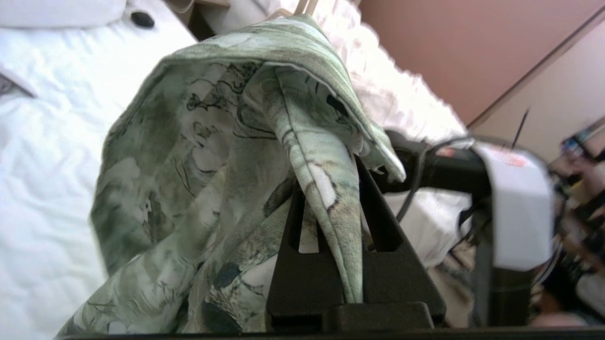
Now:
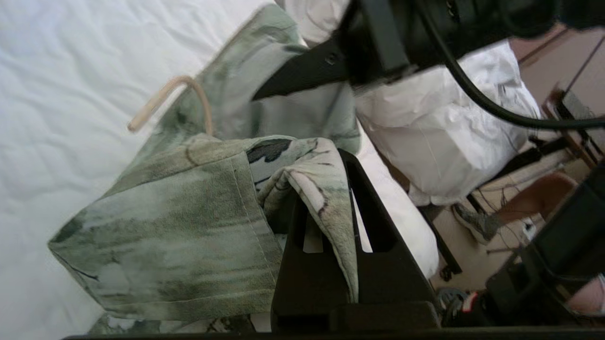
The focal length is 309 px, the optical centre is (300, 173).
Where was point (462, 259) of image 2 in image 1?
[453, 317]
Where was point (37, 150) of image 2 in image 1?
[56, 280]
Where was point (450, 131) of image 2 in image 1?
[418, 200]
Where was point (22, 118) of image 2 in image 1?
[44, 252]
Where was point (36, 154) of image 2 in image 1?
[55, 284]
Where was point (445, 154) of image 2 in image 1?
[416, 222]
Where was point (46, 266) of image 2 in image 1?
out of view
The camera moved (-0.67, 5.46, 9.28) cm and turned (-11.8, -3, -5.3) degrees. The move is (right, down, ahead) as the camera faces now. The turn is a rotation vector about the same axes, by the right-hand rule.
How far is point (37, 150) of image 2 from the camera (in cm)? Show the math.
Match in image 1: (56, 280)
Lens distortion: small
Corrected for the turn = (56, 280) rotated by (11.8, 3, 5.3) degrees = (85, 190)
Parallax in x = 85 − 37 = 48 px
Pixels from centre = 85 − 300 = -215 px
Depth = (focal length × move right − pixels from centre × move ahead) / parallax = (309 × (-0.67) − (-215) × 9.28) / 48 = (-207.03 − (-1995.2)) / 48 = 1788.17 / 48 = 37.3 cm
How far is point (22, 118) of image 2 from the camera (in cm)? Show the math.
Match in image 1: (44, 252)
Lens distortion: small
Corrected for the turn = (44, 252) rotated by (11.8, 3, 5.3) degrees = (72, 163)
Parallax in x = 72 − 22 = 50 px
Pixels from centre = 72 − 300 = -228 px
Depth = (focal length × move right − pixels from centre × move ahead) / parallax = (309 × (-0.67) − (-228) × 9.28) / 50 = (-207.03 − (-2115.84)) / 50 = 1908.81 / 50 = 38.2 cm
